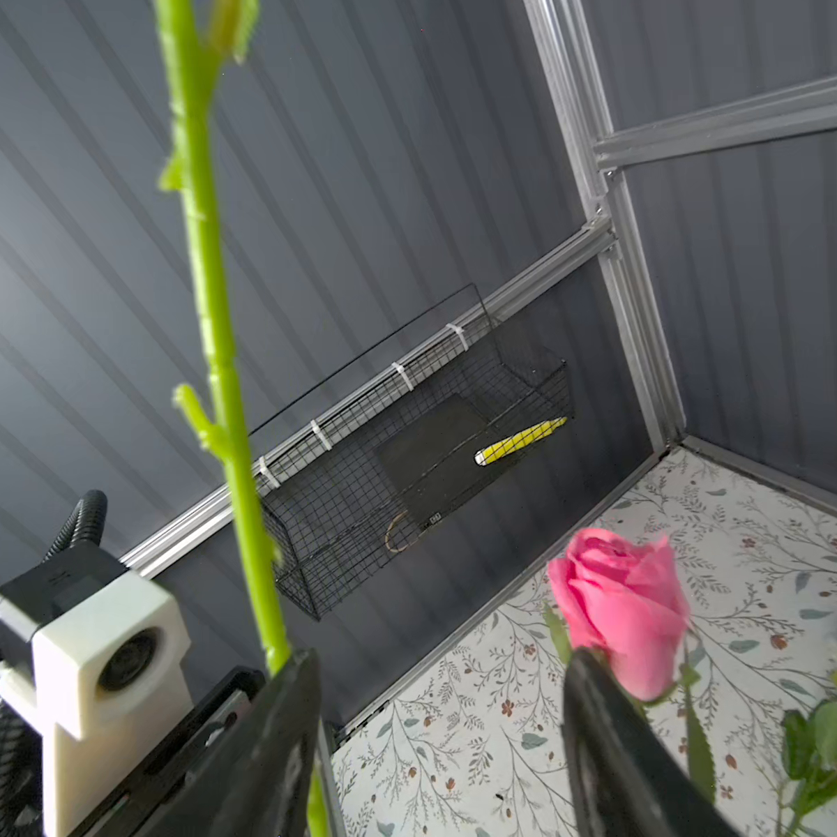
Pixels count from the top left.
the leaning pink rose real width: 44 millimetres
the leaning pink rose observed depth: 168 millimetres
